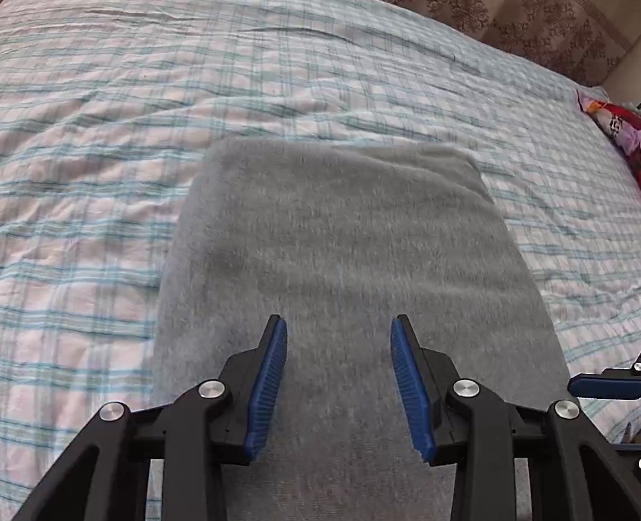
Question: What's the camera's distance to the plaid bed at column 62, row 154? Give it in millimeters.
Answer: Approximately 202 mm

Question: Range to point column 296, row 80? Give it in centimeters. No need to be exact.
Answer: Approximately 34 cm

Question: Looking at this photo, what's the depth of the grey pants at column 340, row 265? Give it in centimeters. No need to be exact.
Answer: Approximately 18 cm

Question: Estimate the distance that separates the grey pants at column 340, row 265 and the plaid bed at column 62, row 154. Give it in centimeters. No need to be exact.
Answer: Approximately 23 cm

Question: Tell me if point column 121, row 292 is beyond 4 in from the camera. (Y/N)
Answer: Y

